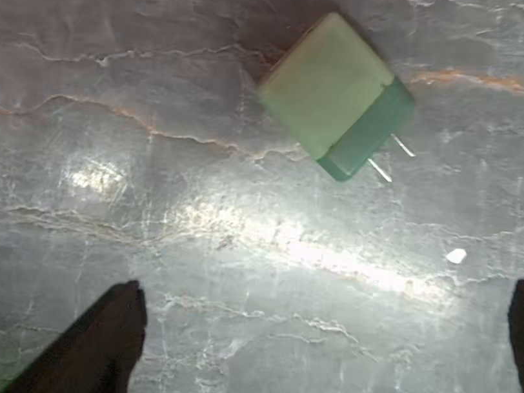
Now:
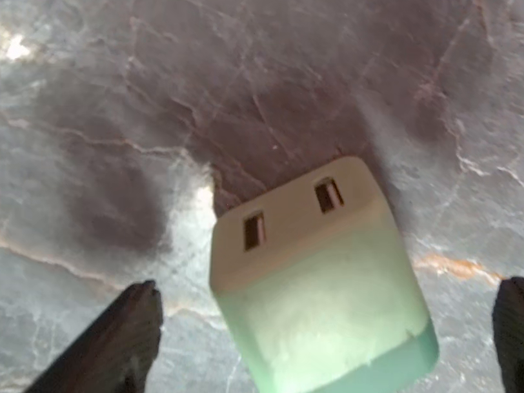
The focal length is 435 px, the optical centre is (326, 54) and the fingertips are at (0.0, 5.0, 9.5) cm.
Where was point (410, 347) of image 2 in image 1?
[387, 94]
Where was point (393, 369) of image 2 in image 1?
[383, 110]
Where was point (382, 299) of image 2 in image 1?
[357, 68]
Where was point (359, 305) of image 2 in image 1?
[344, 77]
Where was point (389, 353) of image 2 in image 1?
[376, 100]
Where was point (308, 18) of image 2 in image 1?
out of view
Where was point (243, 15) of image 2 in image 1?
out of view
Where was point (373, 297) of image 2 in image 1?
[350, 68]
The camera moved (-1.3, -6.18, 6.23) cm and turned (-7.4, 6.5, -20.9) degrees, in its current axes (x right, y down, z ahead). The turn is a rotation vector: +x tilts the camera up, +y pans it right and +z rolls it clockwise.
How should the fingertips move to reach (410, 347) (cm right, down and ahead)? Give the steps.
Same point in image 1: (387, 94)
Lens distortion: small
Corrected for the turn = (387, 94) rotated by (7.4, -6.5, 20.9) degrees = (330, 49)
Parallax in y = 49 - 347 = -298 px
Pixels from centre = 49 - 54 = -5 px
Depth = (focal length × move down - pixels from centre × move ahead) / parallax = (435 × (-6.18) - (-5) × 6.23) / (-298) = (-2688.3 - (-31.15)) / (-298) = -2657.15 / (-298) = 8.9 cm
Right of the camera ≈ 1.7 cm
Down from the camera ≈ 5.7 cm
From the fingertips = (right, down, depth) - fingertips = (1.7, 5.7, 8.9) - (0.0, 5.0, 9.5) = (1.7, 0.7, -0.6) cm
Between the fingers? yes
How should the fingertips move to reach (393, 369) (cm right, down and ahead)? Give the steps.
Same point in image 1: (383, 110)
Lens distortion: small
Corrected for the turn = (383, 110) rotated by (7.4, -6.5, 20.9) degrees = (321, 62)
Parallax in y = 62 - 369 = -307 px
Pixels from centre = 62 - 54 = 8 px
Depth = (focal length × move down - pixels from centre × move ahead) / parallax = (435 × (-6.18) - 8 × 6.23) / (-307) = (-2688.3 - 49.84) / (-307) = -2738.14 / (-307) = 8.9 cm
Right of the camera ≈ 1.4 cm
Down from the camera ≈ 6.1 cm
From the fingertips = (right, down, depth) - fingertips = (1.4, 6.1, 8.9) - (0.0, 5.0, 9.5) = (1.4, 1.1, -0.6) cm
Between the fingers? yes
